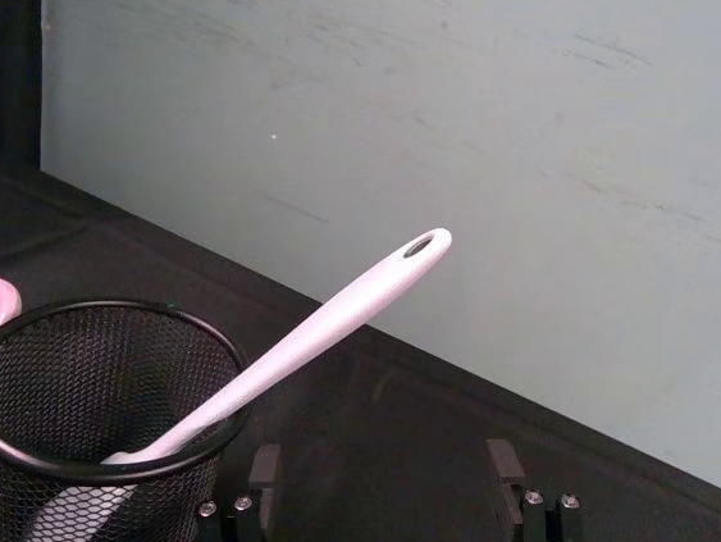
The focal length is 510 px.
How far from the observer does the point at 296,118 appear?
71.3cm

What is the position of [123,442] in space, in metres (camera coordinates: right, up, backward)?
(-0.105, -0.076, -0.220)

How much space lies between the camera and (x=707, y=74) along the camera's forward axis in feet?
1.849

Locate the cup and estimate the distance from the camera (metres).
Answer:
(55, 374), 0.189 metres

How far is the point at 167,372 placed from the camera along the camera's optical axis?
0.693 ft

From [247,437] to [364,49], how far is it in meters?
0.529

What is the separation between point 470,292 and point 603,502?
408 mm

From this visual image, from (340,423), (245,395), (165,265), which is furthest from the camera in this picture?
(165,265)

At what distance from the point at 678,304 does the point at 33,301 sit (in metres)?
0.715

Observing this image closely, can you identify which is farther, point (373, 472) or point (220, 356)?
point (373, 472)

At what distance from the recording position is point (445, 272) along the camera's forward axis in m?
0.734

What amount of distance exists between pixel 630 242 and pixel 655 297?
0.277ft

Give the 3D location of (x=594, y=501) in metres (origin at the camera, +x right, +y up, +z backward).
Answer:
(0.161, -0.158, -0.346)

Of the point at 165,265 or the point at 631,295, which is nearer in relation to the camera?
the point at 165,265

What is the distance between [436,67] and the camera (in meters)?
0.639

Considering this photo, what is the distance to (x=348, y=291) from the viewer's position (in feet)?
0.539

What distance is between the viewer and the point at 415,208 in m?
0.712

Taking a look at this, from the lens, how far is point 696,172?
1.972ft
